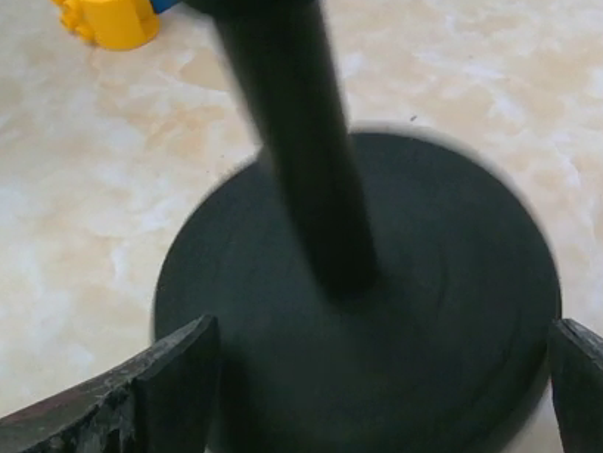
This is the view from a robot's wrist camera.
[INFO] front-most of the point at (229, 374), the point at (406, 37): the point at (229, 374)
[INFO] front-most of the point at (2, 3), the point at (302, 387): the point at (302, 387)
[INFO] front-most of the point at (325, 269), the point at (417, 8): the point at (325, 269)
